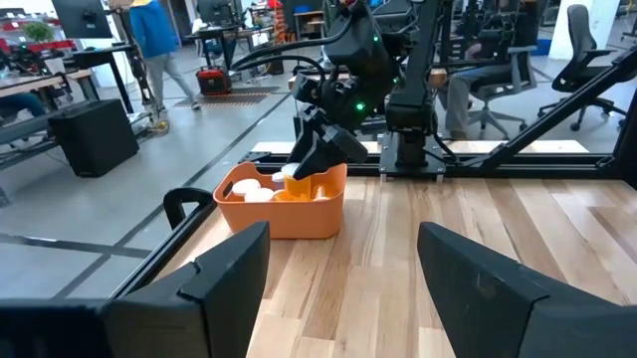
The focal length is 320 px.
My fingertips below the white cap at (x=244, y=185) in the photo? yes
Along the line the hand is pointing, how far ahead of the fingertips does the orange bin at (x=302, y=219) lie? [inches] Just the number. 12.9
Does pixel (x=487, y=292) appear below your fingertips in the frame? yes
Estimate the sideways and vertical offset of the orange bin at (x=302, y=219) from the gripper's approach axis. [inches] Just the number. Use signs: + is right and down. (-1.5, 6.2)
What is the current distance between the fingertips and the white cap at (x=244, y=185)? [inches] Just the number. 17.3
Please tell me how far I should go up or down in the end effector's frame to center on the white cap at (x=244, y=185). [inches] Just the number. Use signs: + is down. 5.1
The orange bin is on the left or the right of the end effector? left
